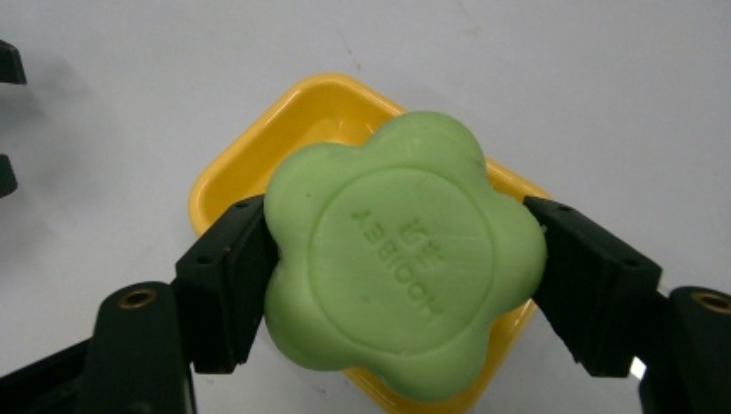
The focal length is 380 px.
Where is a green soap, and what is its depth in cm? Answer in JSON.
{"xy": [412, 247], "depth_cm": 7.2}
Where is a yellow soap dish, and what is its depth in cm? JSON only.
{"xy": [328, 109], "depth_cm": 17.7}
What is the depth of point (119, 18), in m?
0.249
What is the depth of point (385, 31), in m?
0.225
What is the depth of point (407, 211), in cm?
7.1
